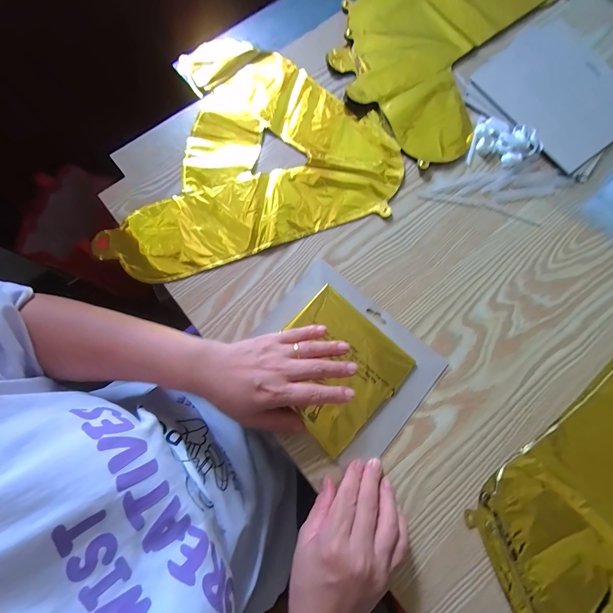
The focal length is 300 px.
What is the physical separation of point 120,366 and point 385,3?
25.01 inches

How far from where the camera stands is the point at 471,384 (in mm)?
341

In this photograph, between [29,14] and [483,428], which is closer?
[483,428]

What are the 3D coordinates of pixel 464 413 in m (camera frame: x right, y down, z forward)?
(0.176, 0.119, 0.332)

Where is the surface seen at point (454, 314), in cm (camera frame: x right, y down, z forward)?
(17.7, 1.0, 35.8)

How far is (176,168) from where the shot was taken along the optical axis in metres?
0.396

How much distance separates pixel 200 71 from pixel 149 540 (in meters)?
0.600

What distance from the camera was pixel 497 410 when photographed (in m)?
0.334

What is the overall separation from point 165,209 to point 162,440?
27.8 cm

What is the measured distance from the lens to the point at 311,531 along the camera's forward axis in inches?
10.94

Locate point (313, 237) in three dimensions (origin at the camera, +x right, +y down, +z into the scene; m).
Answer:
(0.009, -0.088, 0.379)

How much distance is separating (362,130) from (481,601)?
559 mm

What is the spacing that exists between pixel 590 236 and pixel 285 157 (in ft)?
1.342

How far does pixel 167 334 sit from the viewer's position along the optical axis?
29.5cm

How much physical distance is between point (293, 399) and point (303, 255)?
176 millimetres

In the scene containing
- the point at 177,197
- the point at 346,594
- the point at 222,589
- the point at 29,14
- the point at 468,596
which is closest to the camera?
the point at 222,589

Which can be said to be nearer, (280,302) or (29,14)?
(280,302)

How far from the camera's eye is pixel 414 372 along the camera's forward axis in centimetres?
33.9

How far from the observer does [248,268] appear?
0.368m

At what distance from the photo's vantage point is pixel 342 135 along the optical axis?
422mm

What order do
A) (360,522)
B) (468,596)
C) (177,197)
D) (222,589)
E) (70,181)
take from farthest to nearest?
(70,181) > (177,197) > (468,596) > (360,522) > (222,589)

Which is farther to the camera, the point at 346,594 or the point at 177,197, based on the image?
the point at 177,197

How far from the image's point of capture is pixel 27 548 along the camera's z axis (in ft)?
0.490
